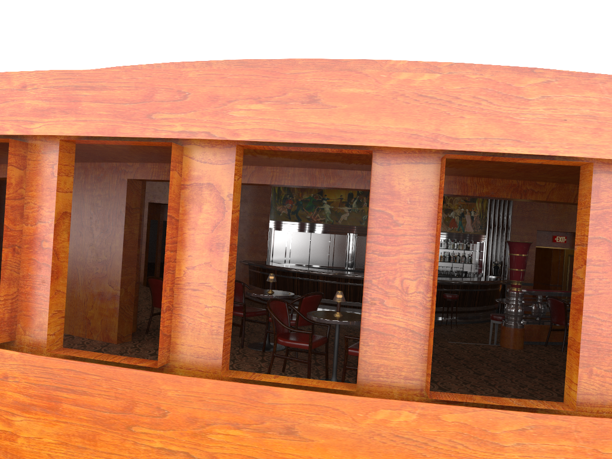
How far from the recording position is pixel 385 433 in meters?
3.08

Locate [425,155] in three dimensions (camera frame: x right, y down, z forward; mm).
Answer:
(739, -504, 3269)

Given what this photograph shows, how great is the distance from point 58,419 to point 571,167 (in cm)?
440

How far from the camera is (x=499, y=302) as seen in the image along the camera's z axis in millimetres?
9394

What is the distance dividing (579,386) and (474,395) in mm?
638

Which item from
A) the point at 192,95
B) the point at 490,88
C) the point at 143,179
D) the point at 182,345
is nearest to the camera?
the point at 490,88

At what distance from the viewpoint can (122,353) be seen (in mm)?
6124

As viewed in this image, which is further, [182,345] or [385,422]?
[182,345]

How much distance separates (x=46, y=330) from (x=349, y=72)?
2746 mm

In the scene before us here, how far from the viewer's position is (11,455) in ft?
11.7

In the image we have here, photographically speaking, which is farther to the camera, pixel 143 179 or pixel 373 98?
pixel 143 179

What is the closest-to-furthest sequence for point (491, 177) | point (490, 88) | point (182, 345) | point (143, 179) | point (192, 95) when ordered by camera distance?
point (490, 88) → point (192, 95) → point (182, 345) → point (491, 177) → point (143, 179)

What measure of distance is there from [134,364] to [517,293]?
20.6 ft

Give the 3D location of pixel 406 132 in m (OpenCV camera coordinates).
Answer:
(0.58, -0.60, 3.07)

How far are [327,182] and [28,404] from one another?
3543 millimetres

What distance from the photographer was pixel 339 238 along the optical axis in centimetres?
1543

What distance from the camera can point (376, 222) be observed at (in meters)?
3.30

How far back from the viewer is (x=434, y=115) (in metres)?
3.05

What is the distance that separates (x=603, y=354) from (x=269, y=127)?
2442 mm

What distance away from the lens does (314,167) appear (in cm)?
577

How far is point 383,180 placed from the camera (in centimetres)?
330

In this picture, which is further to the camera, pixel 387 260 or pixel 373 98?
pixel 387 260

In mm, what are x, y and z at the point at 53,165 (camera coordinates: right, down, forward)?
(-1798, -510, 3774)
